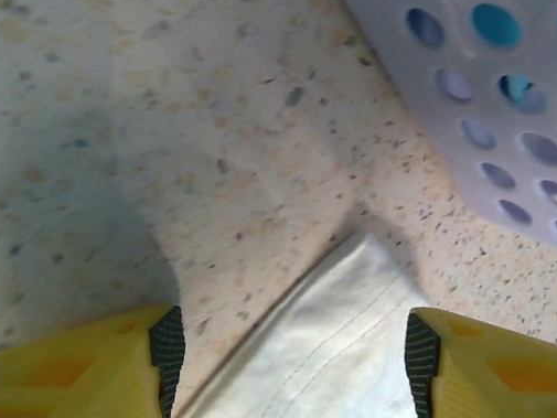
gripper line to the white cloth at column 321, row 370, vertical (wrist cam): down 1.3 inches
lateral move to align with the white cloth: right 0.3 inches
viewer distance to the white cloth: 4.8 inches
